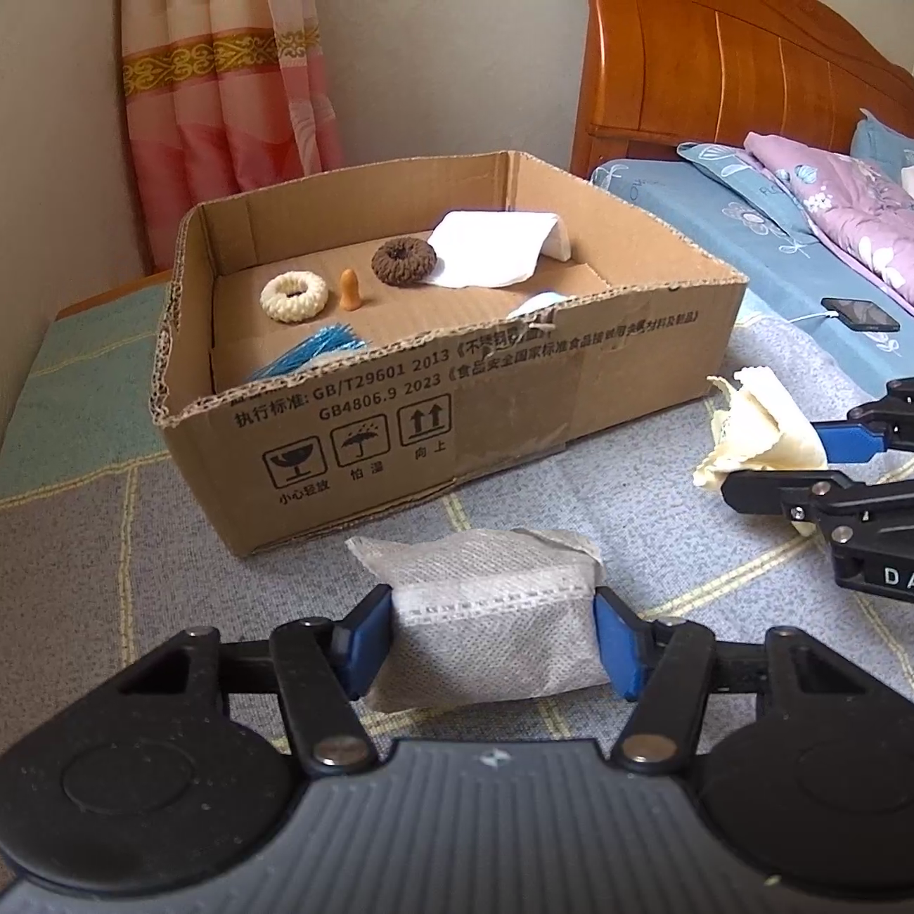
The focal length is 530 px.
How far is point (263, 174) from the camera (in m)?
0.643
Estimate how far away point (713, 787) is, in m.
0.050
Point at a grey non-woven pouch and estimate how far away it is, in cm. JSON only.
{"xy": [494, 619], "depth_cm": 13.8}
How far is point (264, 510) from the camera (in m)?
0.180
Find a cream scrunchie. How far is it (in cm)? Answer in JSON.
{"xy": [294, 297], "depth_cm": 27.4}
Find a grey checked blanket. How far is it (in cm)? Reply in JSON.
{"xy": [79, 563], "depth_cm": 18.3}
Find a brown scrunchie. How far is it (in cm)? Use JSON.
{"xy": [404, 261], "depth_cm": 30.4}
